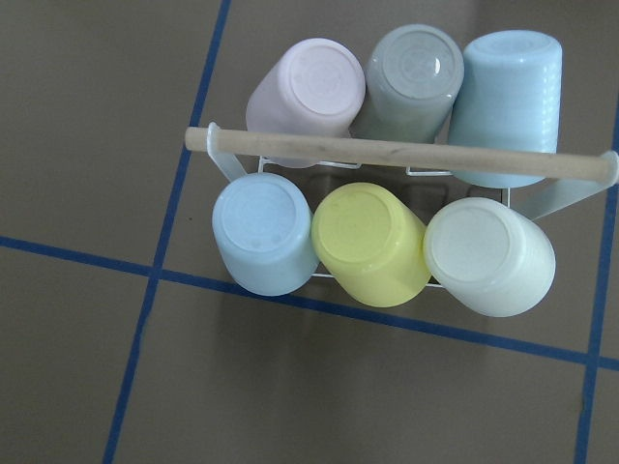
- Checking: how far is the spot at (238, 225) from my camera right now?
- 10.1 inches
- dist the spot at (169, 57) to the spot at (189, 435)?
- 14.4 inches
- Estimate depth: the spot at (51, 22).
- 18.5 inches
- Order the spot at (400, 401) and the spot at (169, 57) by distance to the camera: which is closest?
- the spot at (400, 401)
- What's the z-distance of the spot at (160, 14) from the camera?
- 18.2 inches
